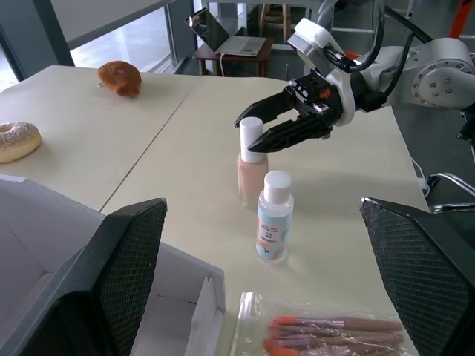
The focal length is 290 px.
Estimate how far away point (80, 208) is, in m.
0.191
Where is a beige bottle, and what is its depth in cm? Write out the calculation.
Pixel: (253, 163)
Endpoints: (237, 162), (267, 162)
Size in the image = 267 − 237 = 30 px
True size ≈ 3.3 cm
Depth = focal length × true size ÷ size in the image = 290 × 3.3 ÷ 30 = 31.9 cm
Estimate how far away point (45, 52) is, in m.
0.888
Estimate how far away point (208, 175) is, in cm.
40.2
